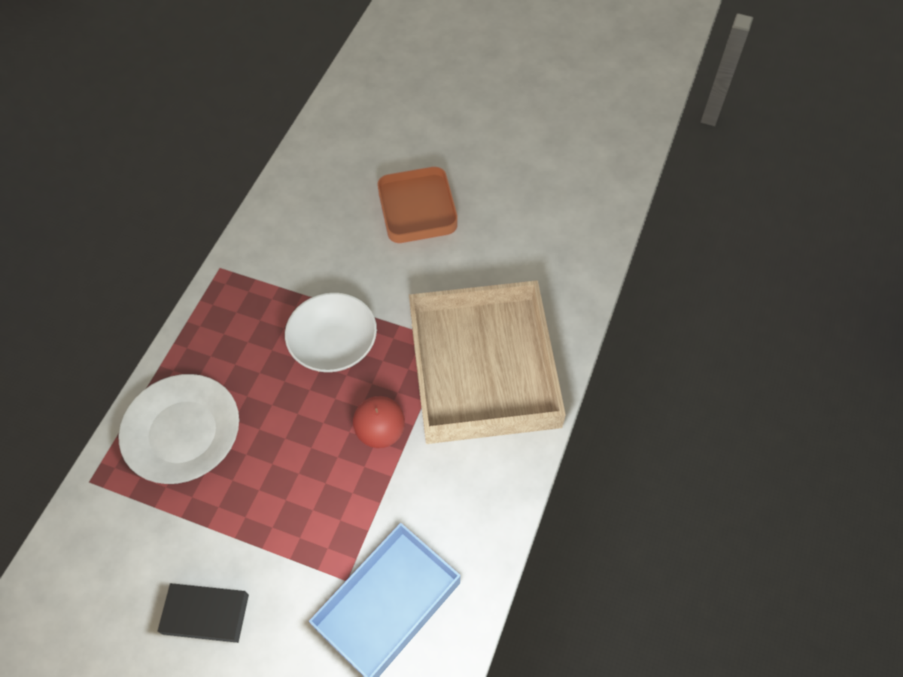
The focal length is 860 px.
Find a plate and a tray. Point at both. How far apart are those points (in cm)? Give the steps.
Plate: pixel (178, 429), depth ≈ 133.5 cm
Tray: pixel (484, 362), depth ≈ 138.7 cm
Offset across the image ≈ 48.8 cm
Depth offset = 138.7 − 133.5 = 5.2 cm
Distance = √(offset across the image² + depth offset²) = √(48.8² + 5.2²) = 49.1 cm
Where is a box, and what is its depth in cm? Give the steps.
Pixel: (203, 612)
Opposite edges: (163, 608), (244, 617)
Size in pixels = √((244 − 163)² + (617 − 608)²) = 81 px
True size ≈ 11.3 cm
Distance from the camera = focal length × true size ÷ size in pixels = 860 × 11.3 ÷ 81 = 120.0 cm
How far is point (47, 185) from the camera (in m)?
2.686
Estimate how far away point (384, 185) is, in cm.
157.2
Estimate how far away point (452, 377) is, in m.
1.375
